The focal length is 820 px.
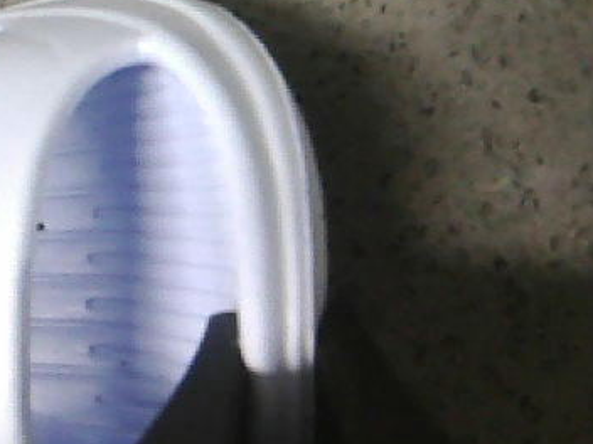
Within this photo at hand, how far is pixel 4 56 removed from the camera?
133mm

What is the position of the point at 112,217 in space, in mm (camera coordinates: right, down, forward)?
(-33, -1, 150)

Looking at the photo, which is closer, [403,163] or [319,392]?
[319,392]

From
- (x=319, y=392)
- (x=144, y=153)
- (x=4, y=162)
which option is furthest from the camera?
(x=144, y=153)

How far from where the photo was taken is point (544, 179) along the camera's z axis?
0.137 meters

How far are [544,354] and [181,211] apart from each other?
65 millimetres

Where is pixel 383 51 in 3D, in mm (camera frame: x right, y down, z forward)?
(16, -32, 151)

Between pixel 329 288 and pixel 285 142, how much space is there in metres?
0.051

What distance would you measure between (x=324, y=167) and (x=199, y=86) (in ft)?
0.161

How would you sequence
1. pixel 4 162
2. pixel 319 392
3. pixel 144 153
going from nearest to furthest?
pixel 319 392 < pixel 4 162 < pixel 144 153

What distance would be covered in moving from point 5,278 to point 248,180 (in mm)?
41

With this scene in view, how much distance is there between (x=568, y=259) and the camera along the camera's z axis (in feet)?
0.442

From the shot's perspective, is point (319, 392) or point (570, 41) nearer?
point (319, 392)

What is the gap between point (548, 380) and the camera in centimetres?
13.6

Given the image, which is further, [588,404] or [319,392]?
[588,404]

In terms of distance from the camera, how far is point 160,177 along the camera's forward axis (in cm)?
14.5

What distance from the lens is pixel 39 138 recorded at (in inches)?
4.84

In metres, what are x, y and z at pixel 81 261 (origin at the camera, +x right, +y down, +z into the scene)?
(-0.039, 0.007, 0.152)

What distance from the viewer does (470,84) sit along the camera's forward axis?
143 millimetres

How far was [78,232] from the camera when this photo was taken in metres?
0.152

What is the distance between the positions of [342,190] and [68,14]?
58 millimetres

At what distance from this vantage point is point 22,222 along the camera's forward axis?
0.120 m
